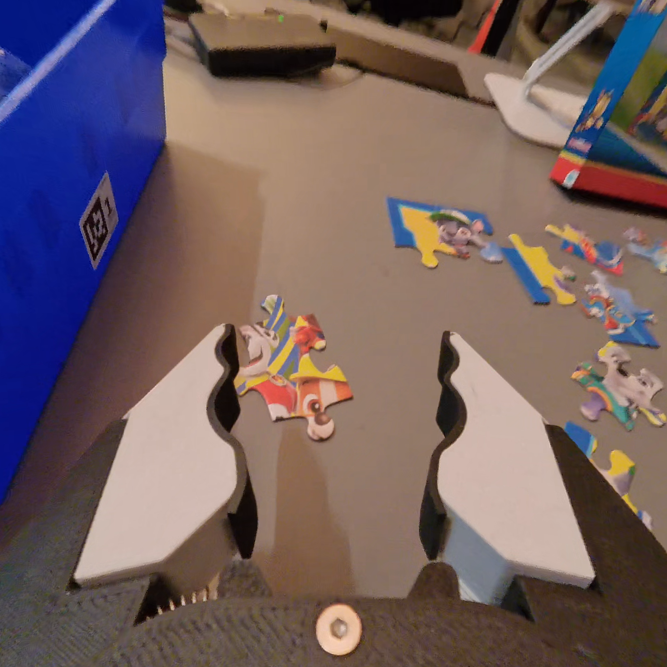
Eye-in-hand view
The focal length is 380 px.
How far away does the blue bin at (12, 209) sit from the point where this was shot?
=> 12.3 cm.
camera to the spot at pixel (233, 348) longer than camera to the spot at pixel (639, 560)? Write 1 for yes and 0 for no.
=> 1
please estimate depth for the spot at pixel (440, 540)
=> 7.0 cm.
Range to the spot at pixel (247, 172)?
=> 29.8 cm.
